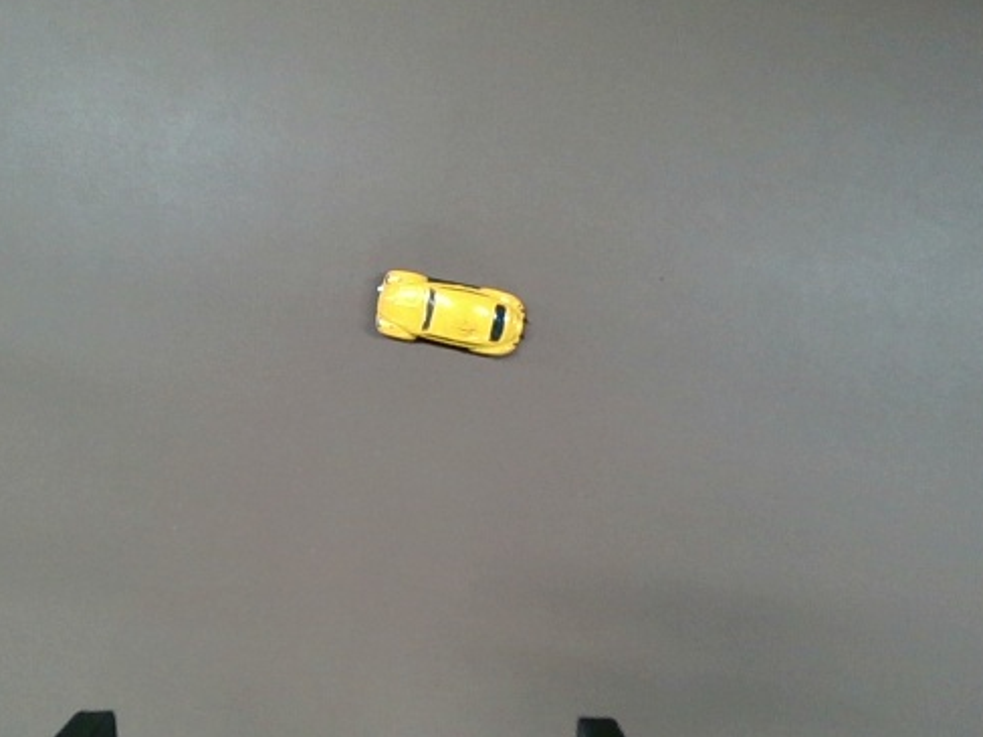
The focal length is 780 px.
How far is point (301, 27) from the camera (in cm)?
55.3
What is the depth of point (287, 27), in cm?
55.3
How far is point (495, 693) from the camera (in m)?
0.63
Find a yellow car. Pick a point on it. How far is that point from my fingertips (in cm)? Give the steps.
Where the fingertips would meet: pixel (353, 733), depth ≈ 16.4 cm
Yellow car: pixel (477, 320), depth ≈ 54.8 cm
Forward = object depth - fingertip depth = 54.8 - 16.4 = 38.4 cm
Right of the fingertips ≈ 6.2 cm
Down from the fingertips ≈ -15.0 cm
Straight-line distance = √(forward² + right² + down²) = √(38.4² + 6.2² + (-15.0)²) = 41.7 cm
